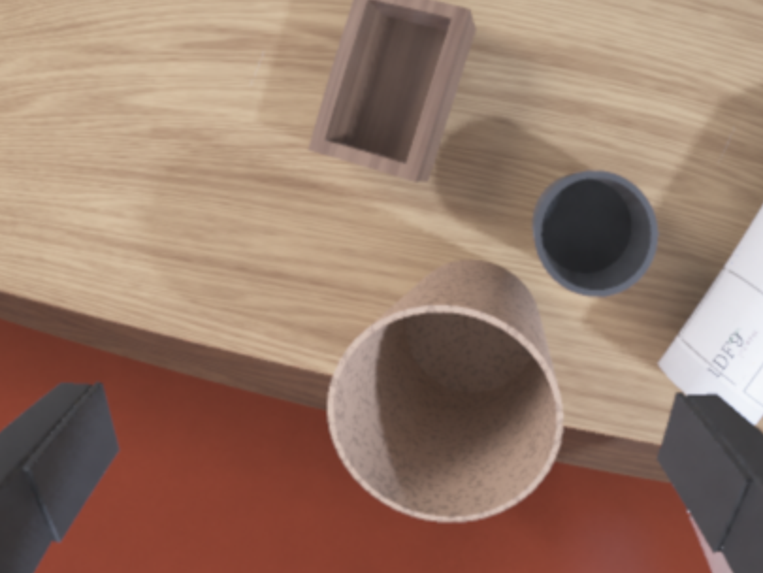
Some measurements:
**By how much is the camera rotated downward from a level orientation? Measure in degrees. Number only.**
72

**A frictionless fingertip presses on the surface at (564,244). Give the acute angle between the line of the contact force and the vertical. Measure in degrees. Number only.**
0

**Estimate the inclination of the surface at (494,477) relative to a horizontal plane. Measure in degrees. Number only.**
88

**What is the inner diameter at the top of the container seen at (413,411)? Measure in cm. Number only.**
7.7

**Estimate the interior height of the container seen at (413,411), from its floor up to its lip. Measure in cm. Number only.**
11.7

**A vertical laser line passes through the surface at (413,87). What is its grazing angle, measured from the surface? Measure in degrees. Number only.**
90

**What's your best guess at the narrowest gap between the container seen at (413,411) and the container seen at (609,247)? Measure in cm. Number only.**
1.5

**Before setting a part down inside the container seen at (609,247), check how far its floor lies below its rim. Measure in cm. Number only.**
4.1

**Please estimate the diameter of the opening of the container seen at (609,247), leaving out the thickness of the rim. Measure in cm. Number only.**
4.9

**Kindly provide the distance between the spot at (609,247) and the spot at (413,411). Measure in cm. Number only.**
12.8

